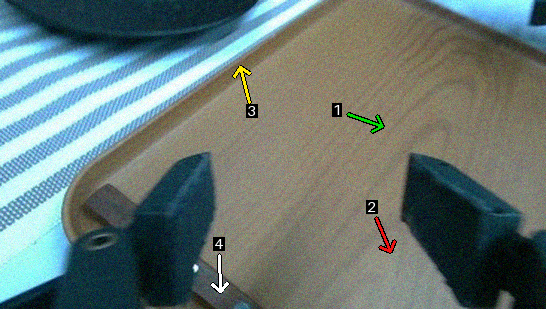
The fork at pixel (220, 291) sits 0.135 m from the camera.
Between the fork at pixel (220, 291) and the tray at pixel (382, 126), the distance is 0.153 m.
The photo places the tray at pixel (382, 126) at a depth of 0.224 m.
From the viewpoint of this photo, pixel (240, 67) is 0.230 m away.
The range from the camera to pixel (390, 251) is 0.167 m.
